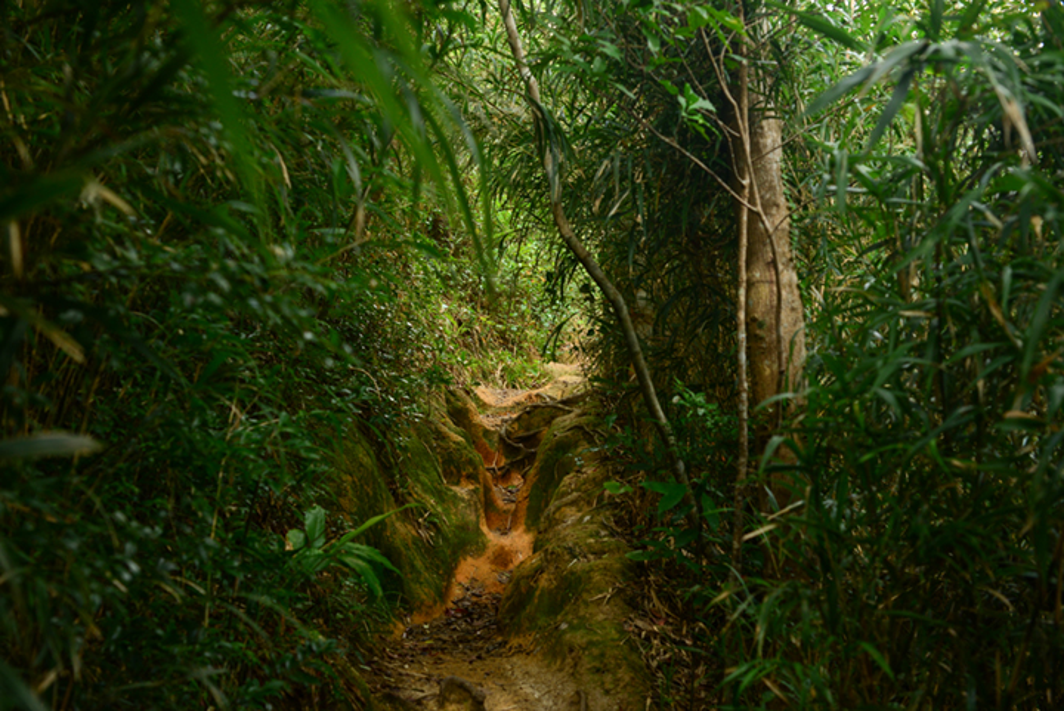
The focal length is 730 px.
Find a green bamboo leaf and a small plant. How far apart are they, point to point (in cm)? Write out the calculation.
Green bamboo leaf: pixel (891, 107), depth ~ 166.1 cm
Small plant: pixel (337, 550), depth ~ 209.8 cm
Difference in the image plane ~ 177.4 cm
Depth difference = 209.8 - 166.1 = 43.7 cm
Total distance = sqrt(difference in the image plane**2 + depth difference**2) = sqrt(177.4**2 + 43.7**2) = 182.7 cm
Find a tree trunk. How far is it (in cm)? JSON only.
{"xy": [772, 275], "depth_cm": 299.8}
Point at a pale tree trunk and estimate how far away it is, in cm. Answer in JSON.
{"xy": [761, 280], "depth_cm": 300.5}
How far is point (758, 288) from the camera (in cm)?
300.5
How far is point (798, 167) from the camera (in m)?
3.34
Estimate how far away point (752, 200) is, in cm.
303.8
